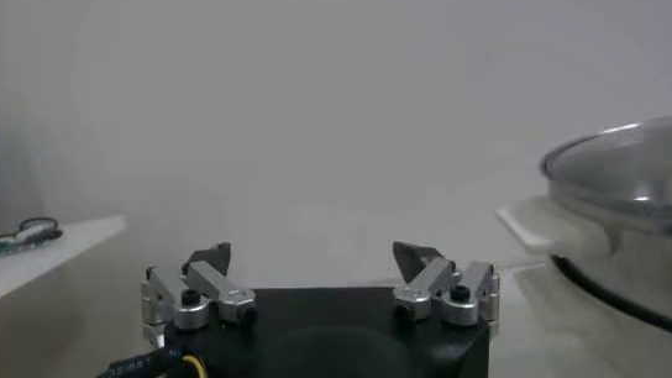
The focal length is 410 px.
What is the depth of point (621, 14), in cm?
54.5
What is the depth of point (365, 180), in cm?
63.7
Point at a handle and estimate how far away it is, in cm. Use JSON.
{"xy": [552, 231], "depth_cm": 26.6}
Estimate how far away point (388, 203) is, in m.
0.635
